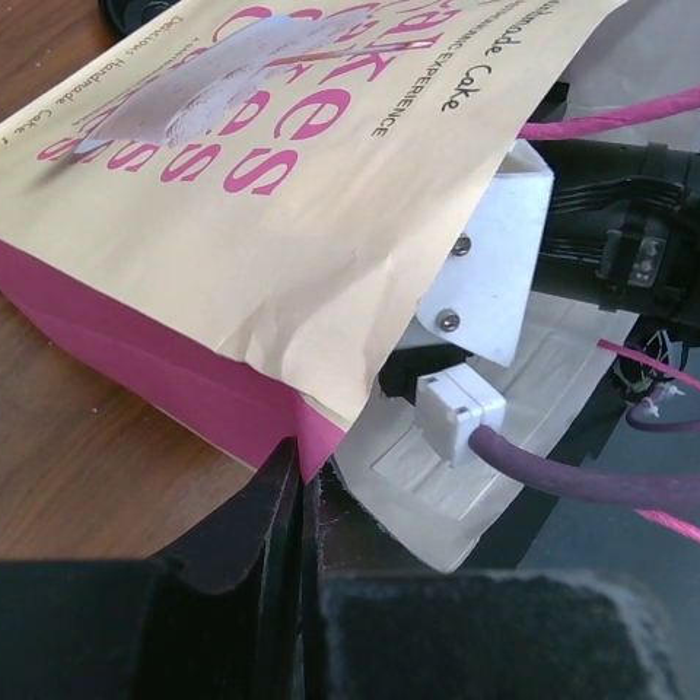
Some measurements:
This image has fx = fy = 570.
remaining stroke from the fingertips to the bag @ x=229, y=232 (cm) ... 3.8
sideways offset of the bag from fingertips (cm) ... 1.9 left
